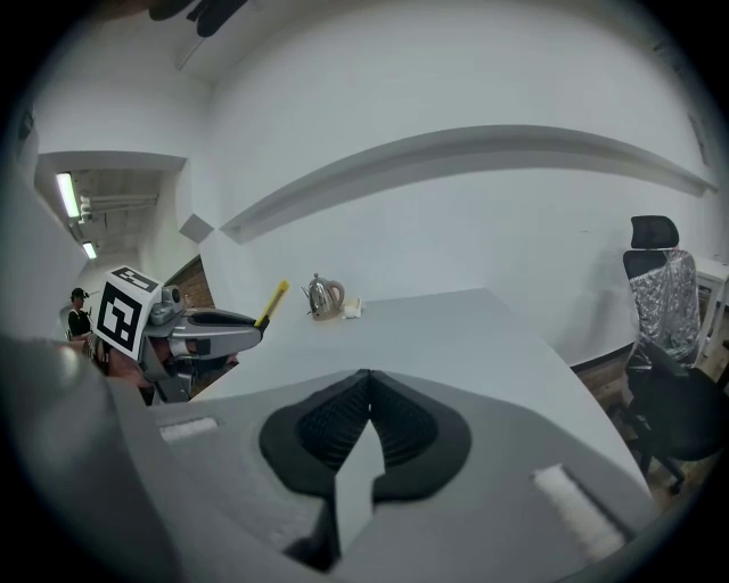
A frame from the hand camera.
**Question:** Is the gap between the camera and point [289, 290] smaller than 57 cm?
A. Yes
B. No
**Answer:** B. No

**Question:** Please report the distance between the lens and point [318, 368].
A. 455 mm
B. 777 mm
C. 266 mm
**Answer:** A. 455 mm

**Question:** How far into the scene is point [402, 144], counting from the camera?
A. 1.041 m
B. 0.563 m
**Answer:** B. 0.563 m

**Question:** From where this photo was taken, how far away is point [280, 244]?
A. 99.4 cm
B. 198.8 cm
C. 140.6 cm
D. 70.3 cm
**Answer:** A. 99.4 cm

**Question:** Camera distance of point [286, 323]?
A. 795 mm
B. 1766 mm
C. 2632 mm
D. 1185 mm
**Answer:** D. 1185 mm

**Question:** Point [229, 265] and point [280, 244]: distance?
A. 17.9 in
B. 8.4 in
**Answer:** A. 17.9 in

